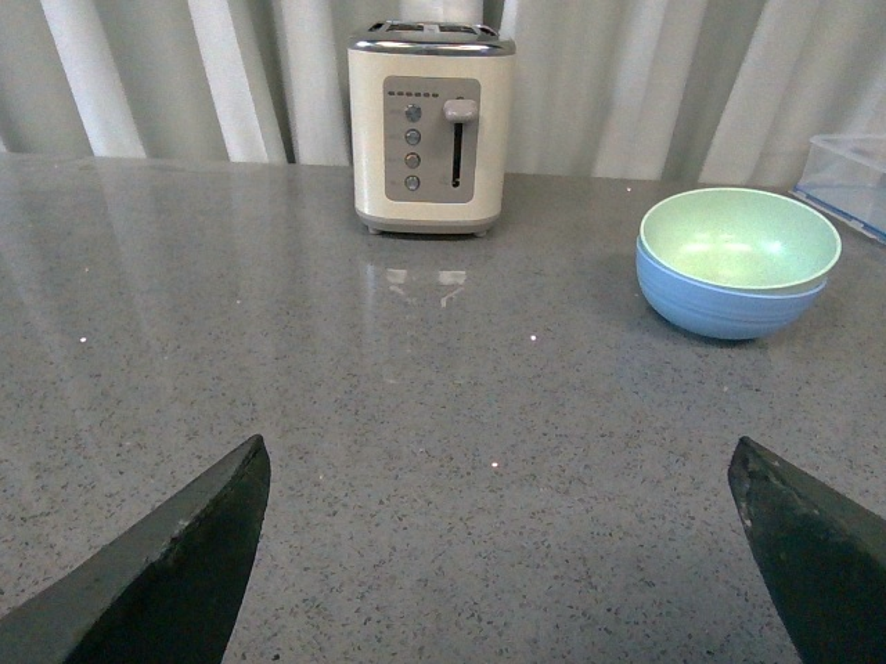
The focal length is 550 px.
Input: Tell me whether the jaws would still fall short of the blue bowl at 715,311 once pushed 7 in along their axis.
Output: Yes.
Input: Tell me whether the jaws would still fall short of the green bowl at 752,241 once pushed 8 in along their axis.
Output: Yes.
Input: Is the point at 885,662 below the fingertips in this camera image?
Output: Yes.
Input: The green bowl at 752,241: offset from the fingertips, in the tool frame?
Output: It's 24.5 cm right, 8.5 cm down and 35.1 cm forward in the gripper's frame.
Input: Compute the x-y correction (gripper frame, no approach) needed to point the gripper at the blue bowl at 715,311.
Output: To center the blue bowl at 715,311 on the tool axis, the gripper moves 18.6 cm right and 10.9 cm down.
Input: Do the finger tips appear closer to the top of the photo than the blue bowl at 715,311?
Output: No.
